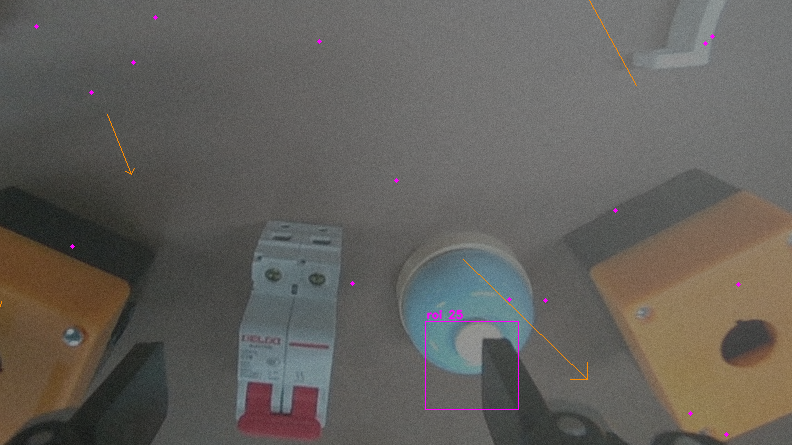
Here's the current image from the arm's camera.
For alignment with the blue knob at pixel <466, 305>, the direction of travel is right.
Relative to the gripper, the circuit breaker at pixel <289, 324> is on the left.
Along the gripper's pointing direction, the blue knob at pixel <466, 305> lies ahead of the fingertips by 62 mm.
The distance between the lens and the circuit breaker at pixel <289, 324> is 203 mm.
